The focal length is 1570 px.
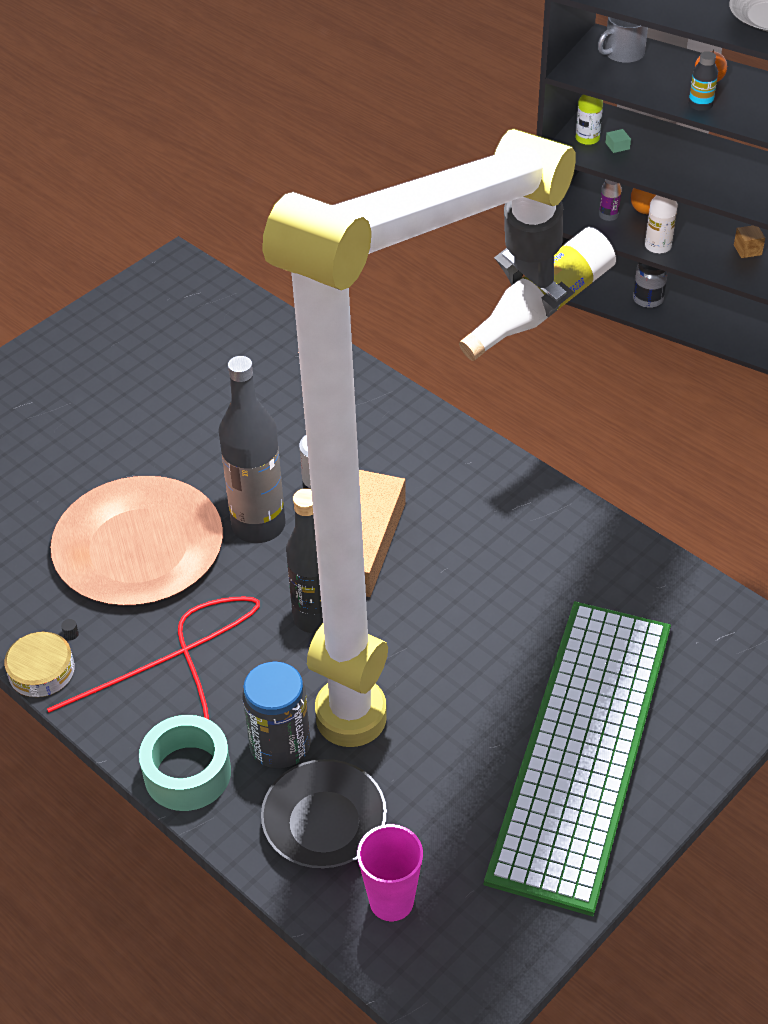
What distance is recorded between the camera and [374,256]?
3719 mm

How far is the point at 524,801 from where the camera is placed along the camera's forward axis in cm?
186.8

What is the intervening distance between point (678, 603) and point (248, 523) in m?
0.59

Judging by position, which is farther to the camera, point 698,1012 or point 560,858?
point 698,1012

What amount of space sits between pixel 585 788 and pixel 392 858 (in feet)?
0.85

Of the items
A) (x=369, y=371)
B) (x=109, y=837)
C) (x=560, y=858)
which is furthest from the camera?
(x=109, y=837)

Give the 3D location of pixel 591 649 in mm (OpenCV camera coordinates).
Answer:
(267, 177, 2018)

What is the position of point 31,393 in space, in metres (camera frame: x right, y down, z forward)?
(-0.537, -0.180, 2.385)

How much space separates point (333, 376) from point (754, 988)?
1459 mm

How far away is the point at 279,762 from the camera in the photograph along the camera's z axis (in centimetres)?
190.9

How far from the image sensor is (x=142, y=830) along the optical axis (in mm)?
2683

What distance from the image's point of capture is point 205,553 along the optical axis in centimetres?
214.3

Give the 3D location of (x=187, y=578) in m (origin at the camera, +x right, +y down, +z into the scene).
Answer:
(-0.265, 0.090, 2.112)

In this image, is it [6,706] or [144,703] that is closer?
[144,703]

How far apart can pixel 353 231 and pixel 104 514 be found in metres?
0.94

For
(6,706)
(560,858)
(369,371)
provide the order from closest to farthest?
1. (560,858)
2. (369,371)
3. (6,706)

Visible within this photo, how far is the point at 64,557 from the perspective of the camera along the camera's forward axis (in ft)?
7.03

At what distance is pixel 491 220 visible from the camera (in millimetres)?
3803

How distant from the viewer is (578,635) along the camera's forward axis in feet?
6.67

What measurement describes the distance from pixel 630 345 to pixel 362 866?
201.8cm

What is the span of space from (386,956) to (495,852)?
0.18 metres

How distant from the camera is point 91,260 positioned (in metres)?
3.73

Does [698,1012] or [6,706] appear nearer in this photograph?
[698,1012]
